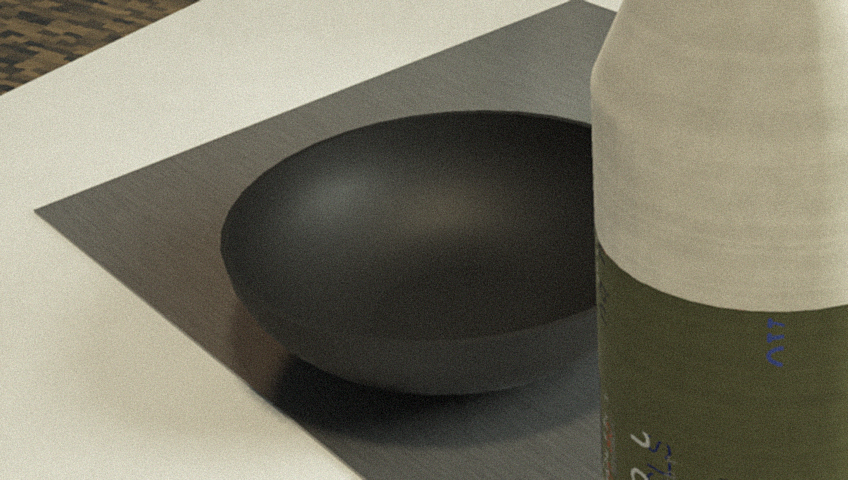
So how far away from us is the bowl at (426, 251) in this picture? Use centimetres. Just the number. 61.5
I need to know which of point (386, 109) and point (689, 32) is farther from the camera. point (386, 109)
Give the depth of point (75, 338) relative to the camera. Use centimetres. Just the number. 59.4
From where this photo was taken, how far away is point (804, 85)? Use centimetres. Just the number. 28.0
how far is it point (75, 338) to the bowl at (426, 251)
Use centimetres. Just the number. 14.8
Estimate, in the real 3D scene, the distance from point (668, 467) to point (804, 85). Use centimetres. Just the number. 9.8
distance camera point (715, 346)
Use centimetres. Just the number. 30.9
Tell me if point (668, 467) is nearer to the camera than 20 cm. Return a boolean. false
